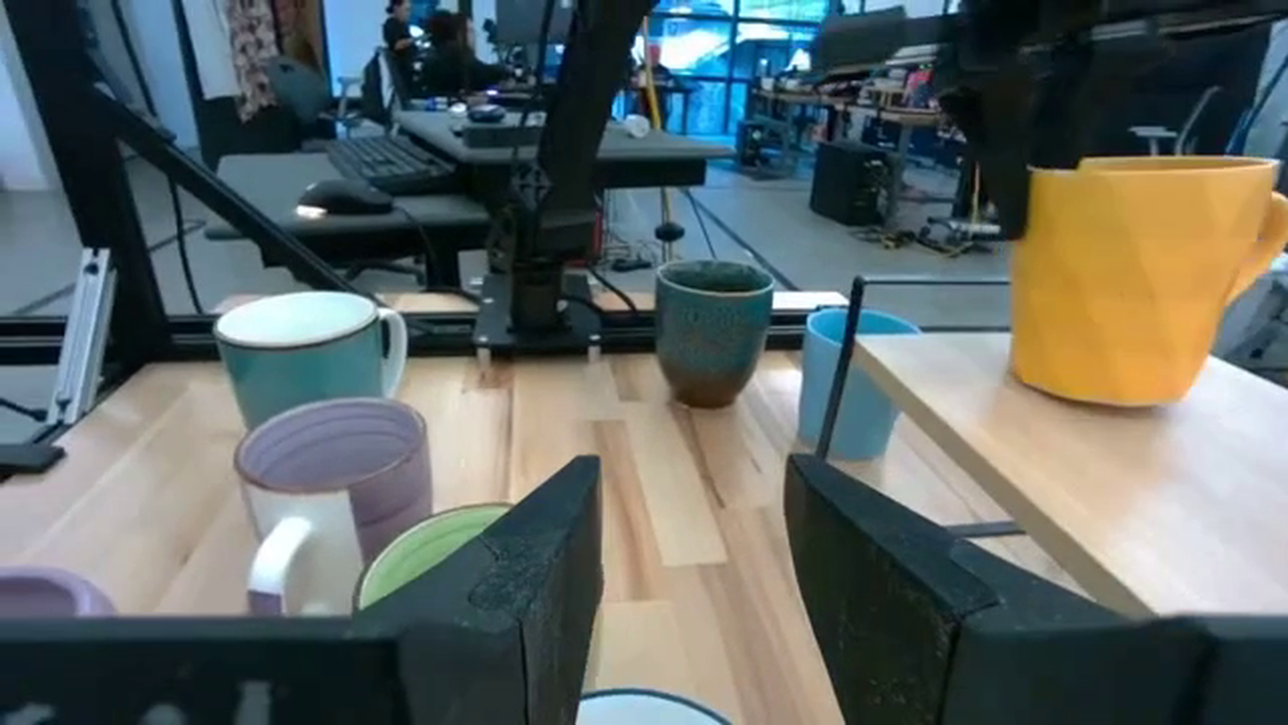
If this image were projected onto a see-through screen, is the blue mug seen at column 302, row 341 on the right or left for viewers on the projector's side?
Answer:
left
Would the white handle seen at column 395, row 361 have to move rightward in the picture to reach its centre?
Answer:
yes
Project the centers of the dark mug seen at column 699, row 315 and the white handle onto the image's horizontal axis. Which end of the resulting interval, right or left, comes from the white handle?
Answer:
left
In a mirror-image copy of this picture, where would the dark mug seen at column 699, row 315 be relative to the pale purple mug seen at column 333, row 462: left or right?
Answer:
left
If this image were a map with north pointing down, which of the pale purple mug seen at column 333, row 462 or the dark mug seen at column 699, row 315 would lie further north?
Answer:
the pale purple mug
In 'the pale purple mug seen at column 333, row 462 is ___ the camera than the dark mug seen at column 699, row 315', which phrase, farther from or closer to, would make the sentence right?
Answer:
closer to
